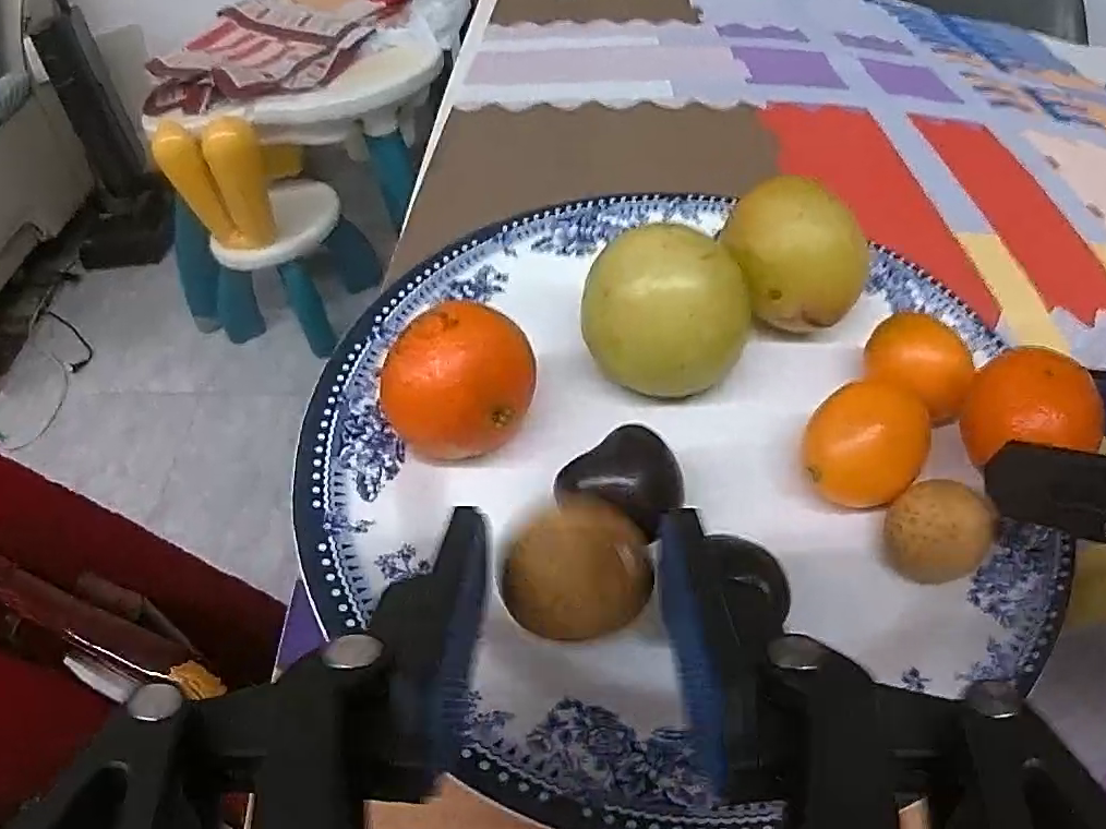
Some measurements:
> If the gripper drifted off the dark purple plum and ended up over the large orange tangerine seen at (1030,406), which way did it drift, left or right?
right
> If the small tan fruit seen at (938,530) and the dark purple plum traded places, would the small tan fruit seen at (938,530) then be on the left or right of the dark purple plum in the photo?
left
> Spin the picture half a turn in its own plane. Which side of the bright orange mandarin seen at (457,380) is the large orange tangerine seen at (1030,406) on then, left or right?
left
